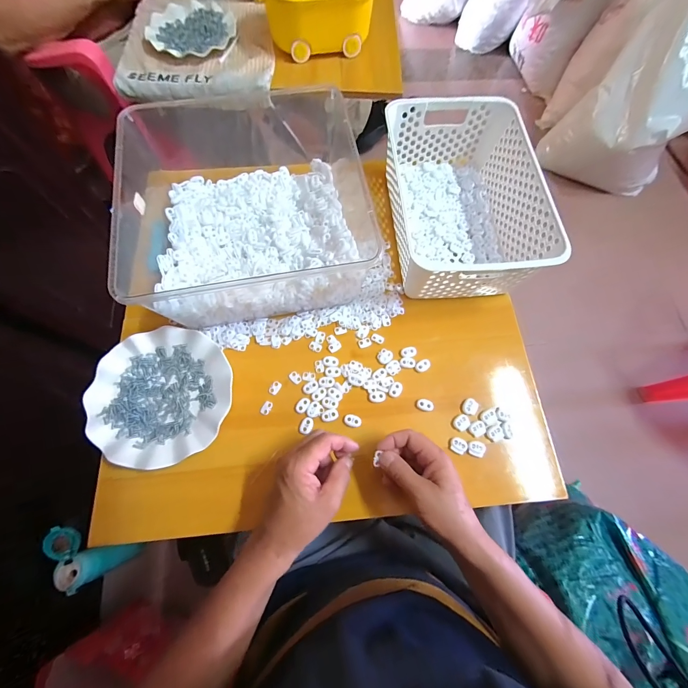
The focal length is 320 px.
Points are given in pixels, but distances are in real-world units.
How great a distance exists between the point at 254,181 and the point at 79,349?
1.900ft

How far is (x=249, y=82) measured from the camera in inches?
25.78

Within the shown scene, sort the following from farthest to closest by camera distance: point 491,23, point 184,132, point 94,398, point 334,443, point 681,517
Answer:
1. point 491,23
2. point 681,517
3. point 184,132
4. point 94,398
5. point 334,443

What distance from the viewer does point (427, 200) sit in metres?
0.55

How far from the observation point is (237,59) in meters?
0.68

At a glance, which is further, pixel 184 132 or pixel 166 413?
pixel 184 132

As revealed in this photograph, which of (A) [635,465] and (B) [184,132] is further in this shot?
(A) [635,465]

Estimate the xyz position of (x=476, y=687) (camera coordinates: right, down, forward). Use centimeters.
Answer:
(10.2, 26.5, 24.5)

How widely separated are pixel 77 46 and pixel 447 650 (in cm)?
120.0

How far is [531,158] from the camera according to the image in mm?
455

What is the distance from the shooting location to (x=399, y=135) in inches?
20.94

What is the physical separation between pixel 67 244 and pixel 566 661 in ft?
3.41

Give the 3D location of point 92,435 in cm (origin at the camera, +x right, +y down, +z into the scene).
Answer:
(-31.7, 11.6, 40.0)

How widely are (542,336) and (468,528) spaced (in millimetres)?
1259

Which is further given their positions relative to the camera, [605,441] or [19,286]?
[605,441]

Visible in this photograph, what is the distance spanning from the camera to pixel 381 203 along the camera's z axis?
0.56 meters

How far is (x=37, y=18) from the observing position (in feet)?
2.29

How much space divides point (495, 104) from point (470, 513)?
586 mm

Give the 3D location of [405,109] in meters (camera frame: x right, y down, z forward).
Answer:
(0.096, -0.368, 0.498)

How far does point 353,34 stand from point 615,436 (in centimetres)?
144.4

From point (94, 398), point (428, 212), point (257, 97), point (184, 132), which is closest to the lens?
point (94, 398)

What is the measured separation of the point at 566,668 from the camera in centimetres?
29.6

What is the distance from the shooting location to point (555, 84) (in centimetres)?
134.1
